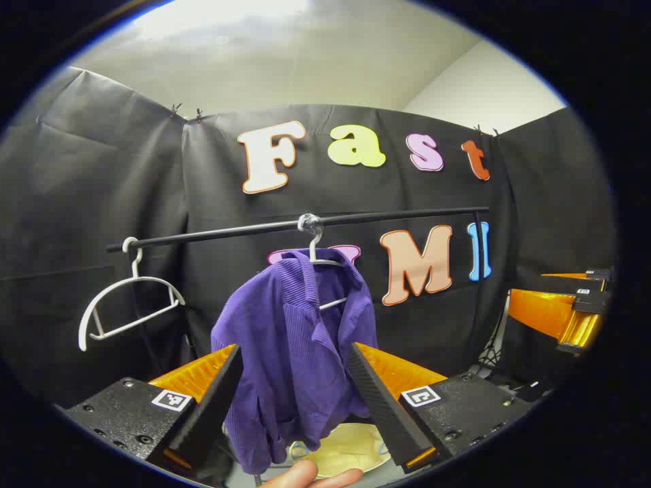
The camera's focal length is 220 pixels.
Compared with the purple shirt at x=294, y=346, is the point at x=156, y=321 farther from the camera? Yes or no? yes
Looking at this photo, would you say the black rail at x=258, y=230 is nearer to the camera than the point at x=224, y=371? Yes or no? no
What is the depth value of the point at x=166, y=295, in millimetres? 538 mm
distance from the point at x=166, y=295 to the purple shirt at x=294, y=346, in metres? 0.531 m
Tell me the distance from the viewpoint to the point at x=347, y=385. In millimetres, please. 284 mm
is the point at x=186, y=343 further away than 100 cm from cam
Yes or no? no
